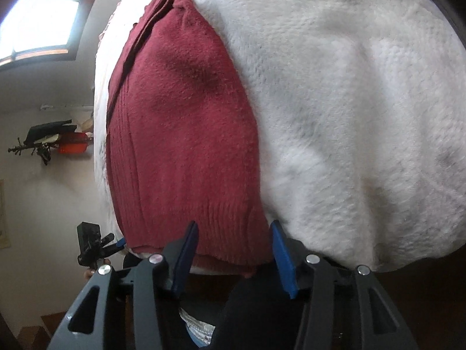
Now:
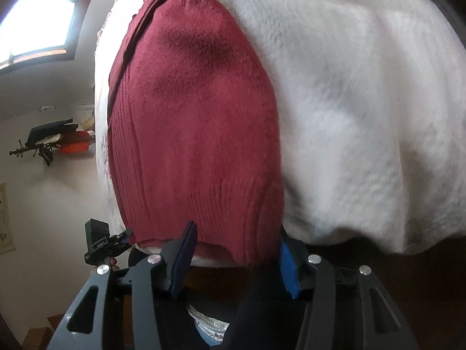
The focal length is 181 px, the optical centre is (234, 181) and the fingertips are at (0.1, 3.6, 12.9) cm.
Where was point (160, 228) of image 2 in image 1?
[154, 236]
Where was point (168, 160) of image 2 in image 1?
[163, 175]
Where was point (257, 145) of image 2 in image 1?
[239, 175]
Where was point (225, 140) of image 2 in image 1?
[212, 165]
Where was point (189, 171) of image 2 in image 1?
[181, 188]
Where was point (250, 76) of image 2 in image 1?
[236, 109]
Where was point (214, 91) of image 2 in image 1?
[204, 117]
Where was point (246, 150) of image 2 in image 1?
[231, 178]
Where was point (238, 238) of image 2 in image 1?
[223, 250]
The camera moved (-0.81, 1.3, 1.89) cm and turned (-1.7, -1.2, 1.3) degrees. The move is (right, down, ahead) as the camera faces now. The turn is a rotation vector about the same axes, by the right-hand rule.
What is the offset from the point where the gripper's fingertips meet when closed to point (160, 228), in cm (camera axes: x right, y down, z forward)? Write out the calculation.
In image 1: (154, 236)
Lens distortion: too large to triangulate
Depth ~ 25.3 cm
Right of the camera ~ -11.3 cm
Down from the camera ~ 7.1 cm
Offset = (right, down, depth) - fingertips = (-11.3, 7.1, 25.3) - (0.1, 3.6, 12.9) = (-11.4, 3.5, 12.4) cm
Between the fingers? no
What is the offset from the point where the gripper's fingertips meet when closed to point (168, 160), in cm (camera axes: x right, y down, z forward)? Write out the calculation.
In image 1: (163, 175)
Lens distortion: too large to triangulate
Depth ~ 20.0 cm
Right of the camera ~ -7.6 cm
Down from the camera ~ -2.5 cm
Offset = (right, down, depth) - fingertips = (-7.6, -2.5, 20.0) - (0.1, 3.6, 12.9) = (-7.7, -6.1, 7.1) cm
Between the fingers? no
